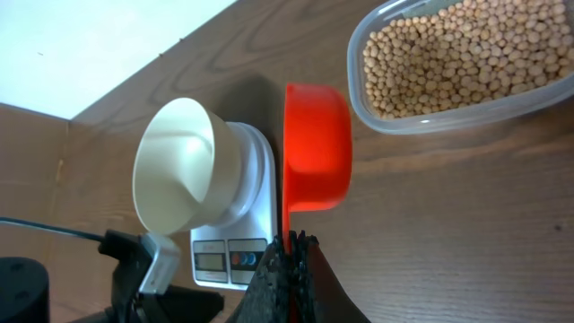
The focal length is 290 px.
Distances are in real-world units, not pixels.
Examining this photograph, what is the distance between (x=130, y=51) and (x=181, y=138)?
0.337m

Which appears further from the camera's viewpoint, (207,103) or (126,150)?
(126,150)

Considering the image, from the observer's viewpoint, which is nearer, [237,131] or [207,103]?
[237,131]

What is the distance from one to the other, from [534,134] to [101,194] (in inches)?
31.09

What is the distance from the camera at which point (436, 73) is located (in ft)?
0.763

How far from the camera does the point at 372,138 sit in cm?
31.0

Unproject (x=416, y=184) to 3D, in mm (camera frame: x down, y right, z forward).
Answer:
(23, 125, 275)

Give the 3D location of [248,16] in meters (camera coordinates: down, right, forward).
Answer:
(-0.236, -0.058, 0.476)

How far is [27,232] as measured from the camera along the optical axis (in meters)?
0.811

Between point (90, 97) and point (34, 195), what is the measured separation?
34.2 centimetres

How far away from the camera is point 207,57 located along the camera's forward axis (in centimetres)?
52.4

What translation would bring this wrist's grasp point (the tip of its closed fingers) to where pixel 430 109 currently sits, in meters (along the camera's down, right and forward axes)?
(-0.075, 0.115, 0.134)

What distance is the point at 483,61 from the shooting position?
214 millimetres

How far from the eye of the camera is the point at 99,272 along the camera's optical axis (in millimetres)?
624

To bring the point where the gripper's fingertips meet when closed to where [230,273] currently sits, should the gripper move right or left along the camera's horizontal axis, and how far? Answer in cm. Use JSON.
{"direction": "left", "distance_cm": 7.0}

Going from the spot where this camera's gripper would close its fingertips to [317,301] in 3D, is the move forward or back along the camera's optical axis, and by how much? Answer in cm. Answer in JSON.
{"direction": "back", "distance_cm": 3.5}

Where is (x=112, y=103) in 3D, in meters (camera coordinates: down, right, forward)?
(-0.148, -0.448, 0.754)

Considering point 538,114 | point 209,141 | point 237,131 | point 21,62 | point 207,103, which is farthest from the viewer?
point 21,62

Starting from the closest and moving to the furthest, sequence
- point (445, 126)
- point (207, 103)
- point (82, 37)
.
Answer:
point (445, 126) < point (207, 103) < point (82, 37)

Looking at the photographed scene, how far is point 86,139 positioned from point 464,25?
0.920m

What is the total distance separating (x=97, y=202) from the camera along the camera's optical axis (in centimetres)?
69.8

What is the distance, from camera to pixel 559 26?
19.5cm

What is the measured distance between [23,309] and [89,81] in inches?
27.69

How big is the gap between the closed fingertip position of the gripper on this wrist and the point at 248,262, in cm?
27.8

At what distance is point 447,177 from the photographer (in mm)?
260

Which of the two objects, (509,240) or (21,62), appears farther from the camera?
(21,62)
